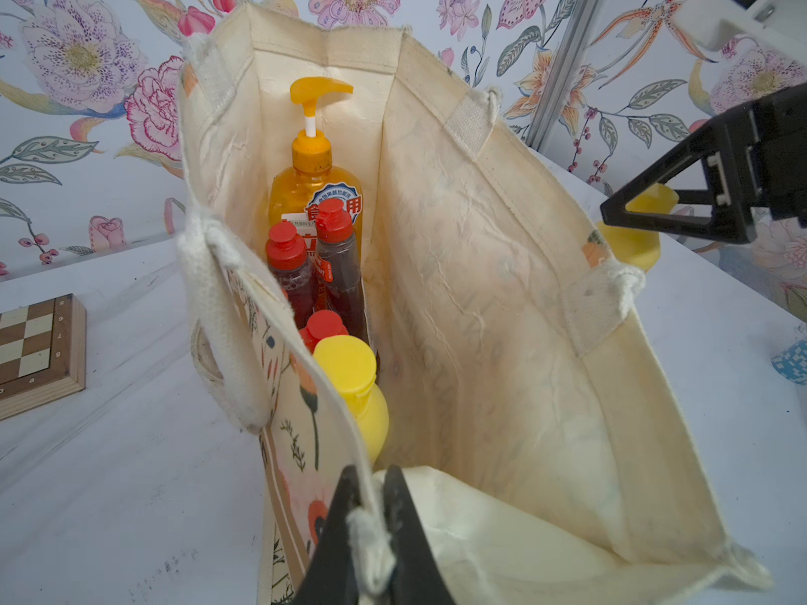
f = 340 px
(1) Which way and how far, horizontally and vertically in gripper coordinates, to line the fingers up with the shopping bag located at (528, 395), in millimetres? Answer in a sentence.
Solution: Aligning the claw with the shopping bag located at (528, 395) in the gripper frame takes 84 mm to the right and 42 mm down.
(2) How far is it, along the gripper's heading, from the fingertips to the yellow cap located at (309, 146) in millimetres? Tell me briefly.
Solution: Roughly 244 mm.
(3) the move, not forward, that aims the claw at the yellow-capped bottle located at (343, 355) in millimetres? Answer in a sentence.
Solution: Translate 13 mm to the left and 3 mm up.
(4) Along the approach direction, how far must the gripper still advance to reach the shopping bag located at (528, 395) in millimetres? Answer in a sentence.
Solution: I'd say 79 mm.
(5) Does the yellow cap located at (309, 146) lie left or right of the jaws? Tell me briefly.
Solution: Easy: left.
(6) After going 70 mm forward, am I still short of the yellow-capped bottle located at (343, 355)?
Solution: no
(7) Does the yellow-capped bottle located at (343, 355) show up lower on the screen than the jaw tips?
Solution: No.
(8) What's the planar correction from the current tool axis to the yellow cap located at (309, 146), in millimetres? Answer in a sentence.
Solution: To center the yellow cap located at (309, 146) on the tool axis, the gripper moves 54 mm to the left and 62 mm up.
